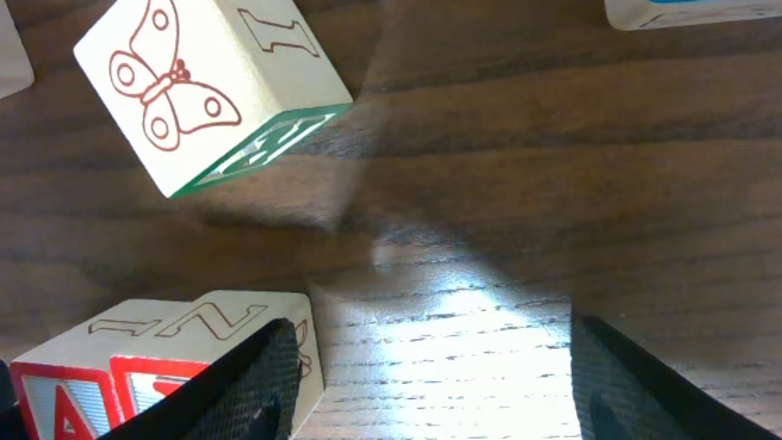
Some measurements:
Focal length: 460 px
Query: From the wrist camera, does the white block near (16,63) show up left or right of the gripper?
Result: Left
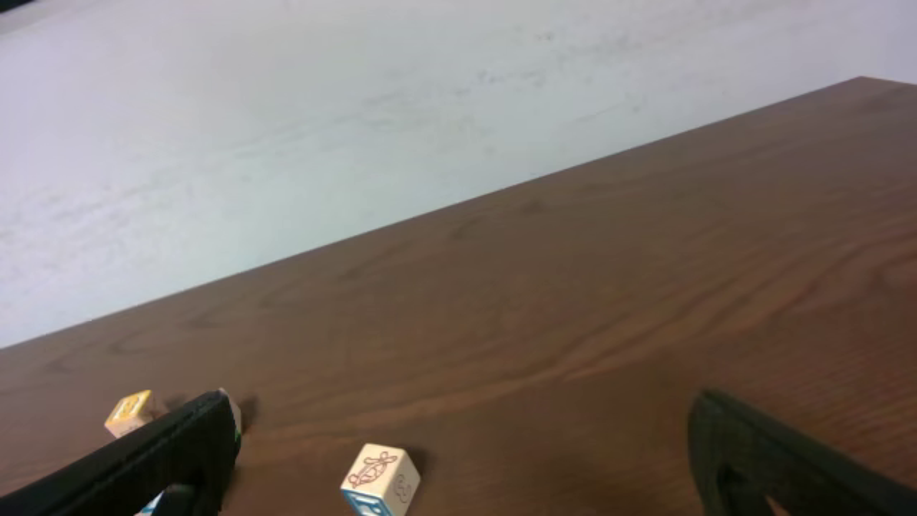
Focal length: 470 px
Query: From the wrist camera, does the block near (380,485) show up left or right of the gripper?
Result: Left
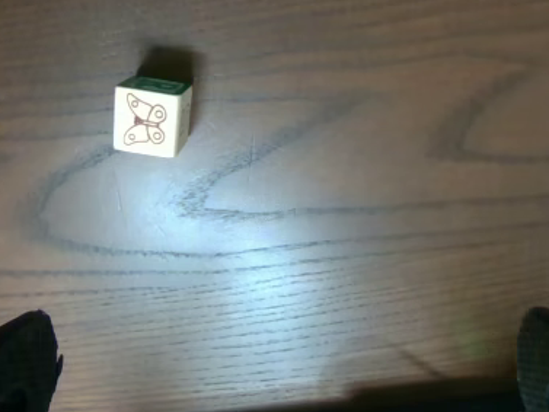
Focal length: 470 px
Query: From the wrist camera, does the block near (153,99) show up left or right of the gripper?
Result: Left
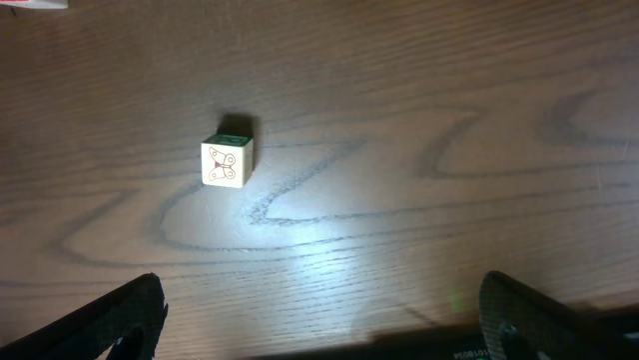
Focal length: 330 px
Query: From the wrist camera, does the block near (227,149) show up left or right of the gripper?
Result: Left
